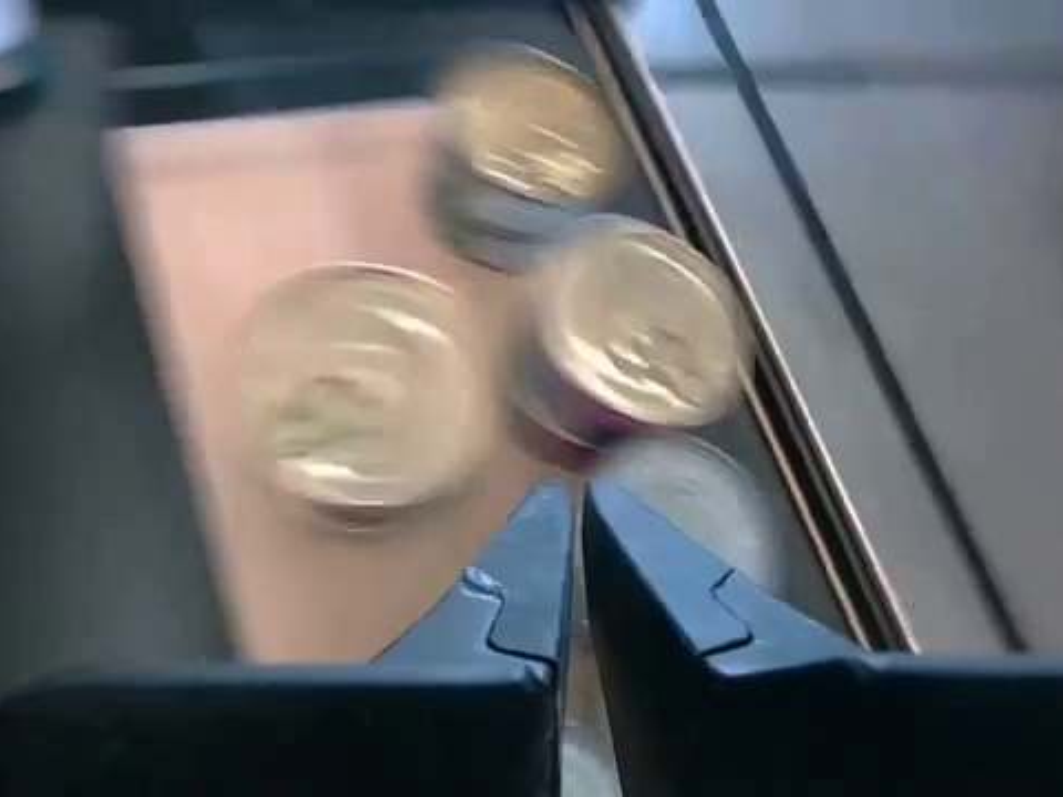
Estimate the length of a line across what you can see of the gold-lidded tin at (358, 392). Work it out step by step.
True size ≈ 7.9 cm
Endpoints: (246, 424), (474, 360)
Size in pixels = √((474 - 246)² + (424 - 360)²) = 237 px
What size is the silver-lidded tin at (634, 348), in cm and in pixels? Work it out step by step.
True size ≈ 9.3 cm
Endpoints: (616, 442), (658, 229)
Size in pixels = √((658 - 616)² + (442 - 229)²) = 217 px
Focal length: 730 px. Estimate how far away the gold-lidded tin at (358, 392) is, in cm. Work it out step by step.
Depth = focal length · true size / size in pixels = 730 · 7.9 / 237 = 24.3 cm
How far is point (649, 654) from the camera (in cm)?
7.2
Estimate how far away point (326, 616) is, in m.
0.287
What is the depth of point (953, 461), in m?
1.714
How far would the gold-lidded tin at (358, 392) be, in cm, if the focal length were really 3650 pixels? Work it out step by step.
Depth = focal length · true size / size in pixels = 3650 · 7.9 / 237 = 121.7 cm
